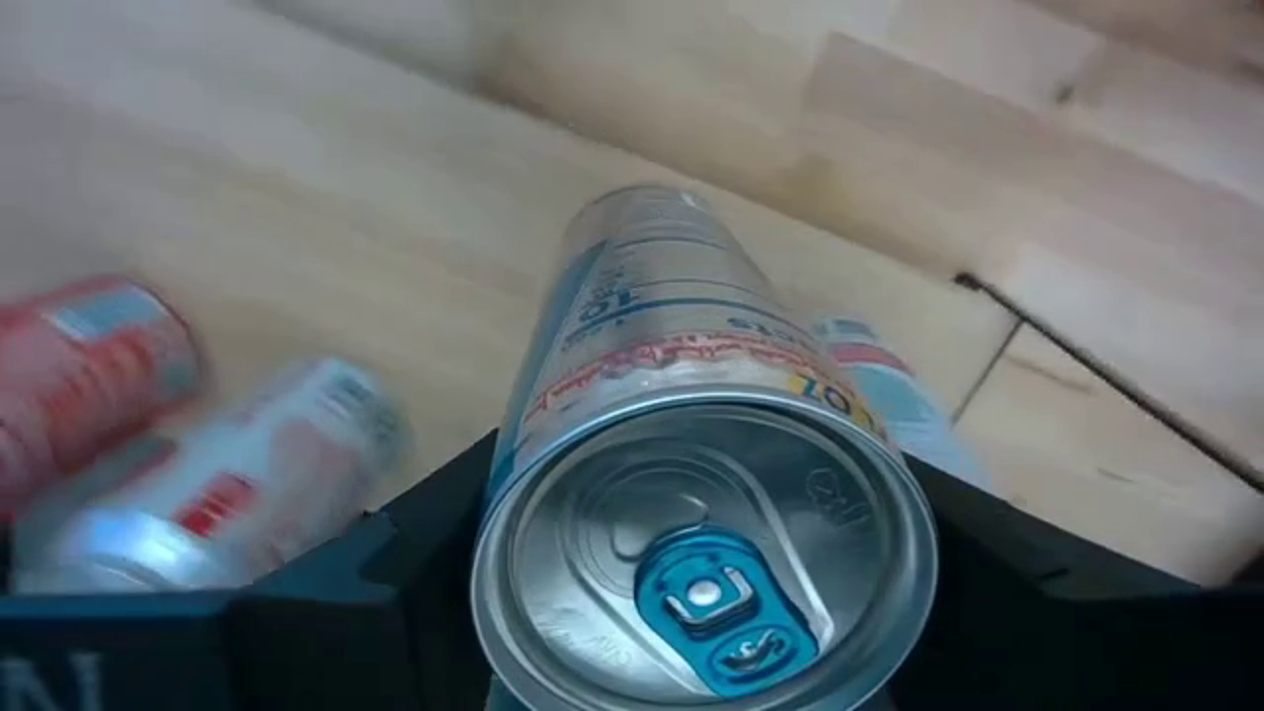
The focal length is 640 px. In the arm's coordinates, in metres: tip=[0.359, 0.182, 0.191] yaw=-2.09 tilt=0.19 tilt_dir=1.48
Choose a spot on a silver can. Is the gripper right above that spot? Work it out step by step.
Silver can: pixel (704, 559)
Where the gripper would land: (685, 465)
Offset right in the image ≈ 0.005 m
Offset up in the image ≈ 0.014 m (as if seen from straight overhead; perspective puts the point's pixel below the landing spot)
Image right, in the arm's axes = (cos(yaw), sin(yaw)) = (cos(-2.09), sin(-2.09)) = (-0.496, -0.868)
Image up, in the arm's axes = (-sin(yaw), cos(yaw)) = (0.868, -0.496)
Move = offset right * image right + offset up * image up = 0.005 * (-0.496, -0.868) + 0.014 * (0.868, -0.496) = (0.010, -0.011) m
Target = tip + move = (0.359, 0.182) + (0.010, -0.011) = (0.369, 0.171) m
Distance to move = sqrt(0.010^2 + (-0.011)^2) = 0.015 m
Lined up (within 0.02 m)? 0.015 < 0.02, so yes
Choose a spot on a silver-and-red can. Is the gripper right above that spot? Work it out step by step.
Silver-and-red can: pixel (99, 348)
Where the gripper would land: (685, 465)
Offset right in the image ≈ -0.220 m
Offset up in the image ≈ -0.034 m (as if seen from straight overhead; perspective puts the point's pixel above the landing spot)
Image right, in the arm's axes = (cos(yaw), sin(yaw)) = (cos(-2.09), sin(-2.09)) = (-0.496, -0.868)
Image up, in the arm's axes = (-sin(yaw), cos(yaw)) = (0.868, -0.496)
Move = offset right * image right + offset up * image up = -0.220 * (-0.496, -0.868) + (-0.034) * (0.868, -0.496) = (0.080, 0.208) m
Target = tip + move = (0.359, 0.182) + (0.080, 0.208) = (0.439, 0.390) m
Distance to move = sqrt(0.080^2 + 0.208^2) = 0.223 m
Lined up (within 0.02 m)? 0.223 >= 0.02, so no
